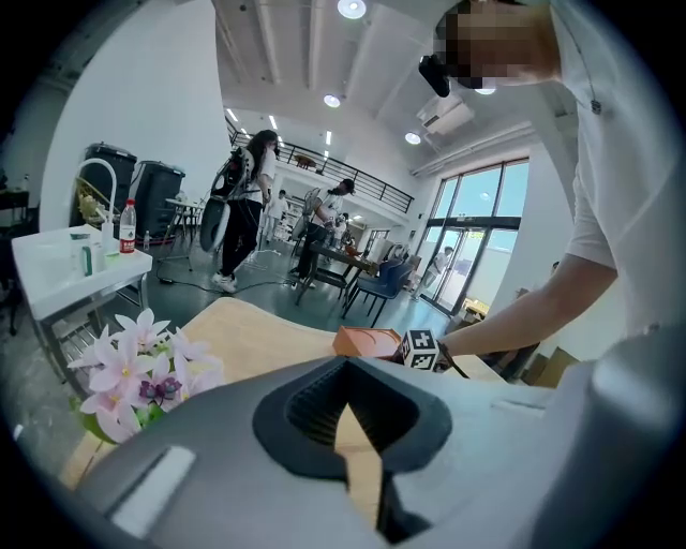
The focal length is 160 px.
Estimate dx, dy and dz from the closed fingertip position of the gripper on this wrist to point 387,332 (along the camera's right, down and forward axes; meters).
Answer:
(0.153, 0.152, 0.463)

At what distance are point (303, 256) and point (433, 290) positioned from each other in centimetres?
387.6

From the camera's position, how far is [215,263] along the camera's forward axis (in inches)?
70.08

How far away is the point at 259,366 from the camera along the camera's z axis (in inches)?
12.84

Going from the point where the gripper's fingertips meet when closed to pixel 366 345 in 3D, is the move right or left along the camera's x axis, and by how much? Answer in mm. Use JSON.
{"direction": "right", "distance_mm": 56}

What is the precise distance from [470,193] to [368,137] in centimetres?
424.4

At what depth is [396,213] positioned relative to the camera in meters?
6.025

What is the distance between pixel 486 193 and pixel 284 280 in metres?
5.224

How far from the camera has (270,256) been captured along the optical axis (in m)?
3.071

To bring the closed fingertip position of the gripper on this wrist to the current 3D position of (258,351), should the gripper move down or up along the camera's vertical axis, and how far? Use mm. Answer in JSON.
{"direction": "down", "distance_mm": 136}

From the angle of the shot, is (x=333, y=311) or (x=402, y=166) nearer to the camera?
(x=333, y=311)

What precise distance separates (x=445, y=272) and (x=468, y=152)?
3545 mm

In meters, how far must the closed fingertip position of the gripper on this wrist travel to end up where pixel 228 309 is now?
0.534

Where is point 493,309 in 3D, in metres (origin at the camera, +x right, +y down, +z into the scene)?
(2.792, 0.596, 2.370)

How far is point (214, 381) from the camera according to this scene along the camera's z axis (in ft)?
0.781

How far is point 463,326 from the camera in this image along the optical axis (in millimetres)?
2198

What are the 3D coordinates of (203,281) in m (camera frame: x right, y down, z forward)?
(-1.356, 0.039, 1.279)

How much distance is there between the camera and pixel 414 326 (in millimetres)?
2400

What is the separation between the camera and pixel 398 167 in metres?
5.621

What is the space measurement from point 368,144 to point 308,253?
19.187 feet

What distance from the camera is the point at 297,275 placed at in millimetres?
2545

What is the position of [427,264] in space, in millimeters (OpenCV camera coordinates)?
(2698, -427, 4922)

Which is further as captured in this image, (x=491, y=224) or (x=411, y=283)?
(x=411, y=283)

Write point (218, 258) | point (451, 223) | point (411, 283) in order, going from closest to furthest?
point (218, 258) → point (451, 223) → point (411, 283)

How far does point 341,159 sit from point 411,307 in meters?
5.883

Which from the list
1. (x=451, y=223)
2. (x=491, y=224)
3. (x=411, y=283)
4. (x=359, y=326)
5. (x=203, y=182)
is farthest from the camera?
(x=411, y=283)
